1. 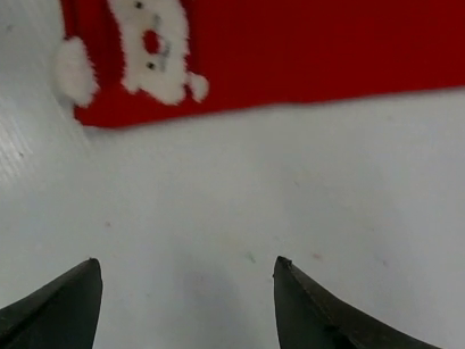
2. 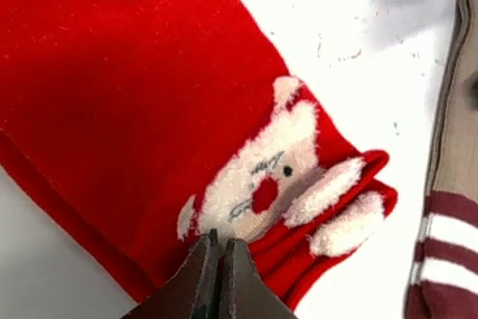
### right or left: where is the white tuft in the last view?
right

